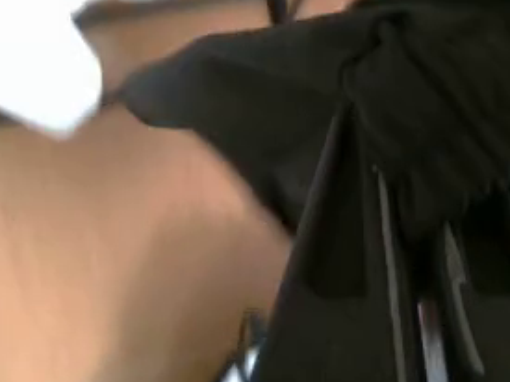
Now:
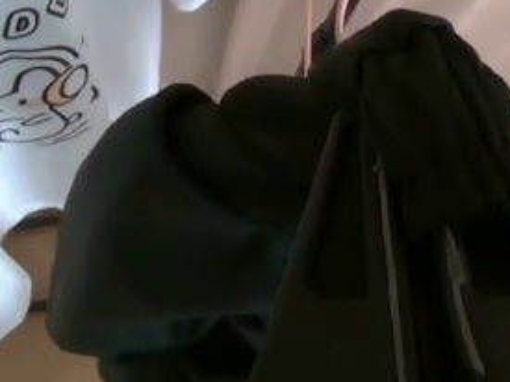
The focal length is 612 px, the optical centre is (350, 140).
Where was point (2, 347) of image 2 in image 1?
[78, 138]
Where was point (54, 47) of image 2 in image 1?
out of view
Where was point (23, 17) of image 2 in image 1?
out of view
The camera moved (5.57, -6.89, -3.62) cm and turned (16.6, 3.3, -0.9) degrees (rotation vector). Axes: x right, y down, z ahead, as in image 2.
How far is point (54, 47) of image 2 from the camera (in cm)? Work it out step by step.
Match in image 1: out of view, so can't triangulate
Estimated depth ≈ 54.2 cm
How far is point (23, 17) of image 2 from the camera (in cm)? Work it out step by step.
Match in image 1: out of view, so can't triangulate
Estimated depth ≈ 48.6 cm
